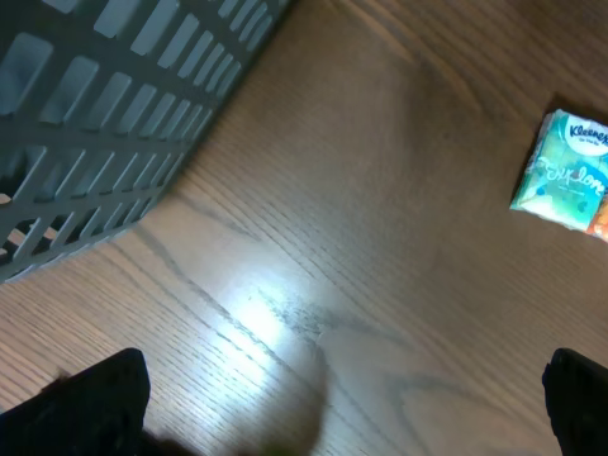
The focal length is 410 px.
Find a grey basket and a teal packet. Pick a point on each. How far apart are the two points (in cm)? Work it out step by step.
Grey basket: pixel (84, 84), depth: about 15.2 cm
Teal packet: pixel (580, 146), depth: about 28.1 cm
Difference across the image: about 26.1 cm
Depth difference = 28.1 - 15.2 = 12.9 cm
Straight-line distance = sqrt(difference across the image^2 + depth difference^2) = sqrt(26.1^2 + 12.9^2) = 29.1 cm
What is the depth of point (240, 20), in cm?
24.2
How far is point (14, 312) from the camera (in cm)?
34.4
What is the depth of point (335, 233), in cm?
32.6
